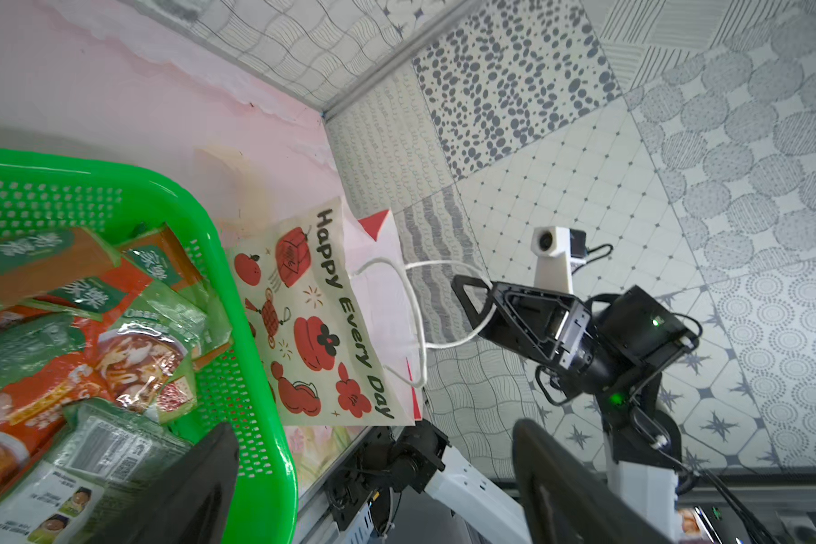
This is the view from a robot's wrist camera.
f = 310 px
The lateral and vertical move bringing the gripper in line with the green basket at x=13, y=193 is twenty-seven centimetres to the left and three centimetres up.
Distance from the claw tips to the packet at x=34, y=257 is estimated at twenty-five centimetres.
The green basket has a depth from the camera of twenty-three centimetres.
